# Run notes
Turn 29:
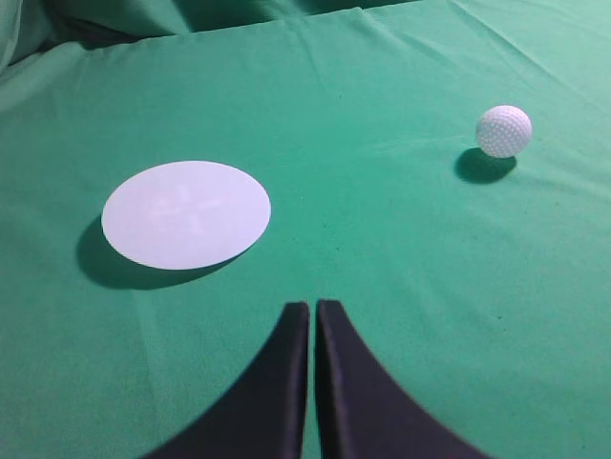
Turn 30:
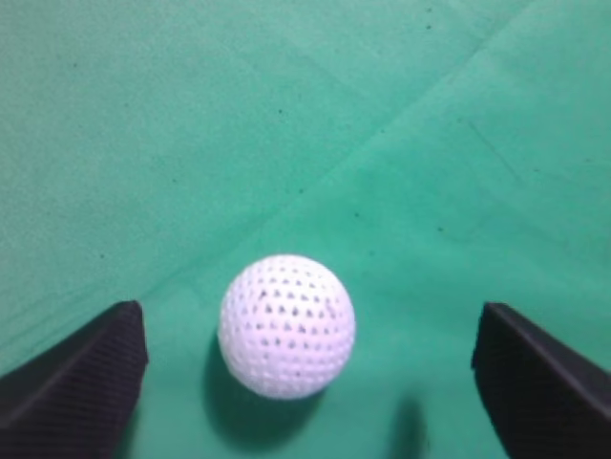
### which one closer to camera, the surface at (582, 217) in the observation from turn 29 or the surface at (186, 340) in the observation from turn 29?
the surface at (186, 340) in the observation from turn 29

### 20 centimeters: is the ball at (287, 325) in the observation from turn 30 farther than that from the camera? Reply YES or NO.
NO

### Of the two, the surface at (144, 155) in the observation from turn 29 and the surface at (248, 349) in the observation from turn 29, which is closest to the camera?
the surface at (248, 349) in the observation from turn 29

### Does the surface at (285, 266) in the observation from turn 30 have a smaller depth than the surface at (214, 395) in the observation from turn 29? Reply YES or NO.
YES

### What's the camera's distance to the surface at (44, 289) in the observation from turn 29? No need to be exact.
28 centimeters

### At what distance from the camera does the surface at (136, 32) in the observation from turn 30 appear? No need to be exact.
14 centimeters

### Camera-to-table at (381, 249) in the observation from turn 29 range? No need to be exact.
29 centimeters

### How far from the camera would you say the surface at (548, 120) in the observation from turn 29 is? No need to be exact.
39 centimeters

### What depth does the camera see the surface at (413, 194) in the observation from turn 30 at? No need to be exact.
15 centimeters

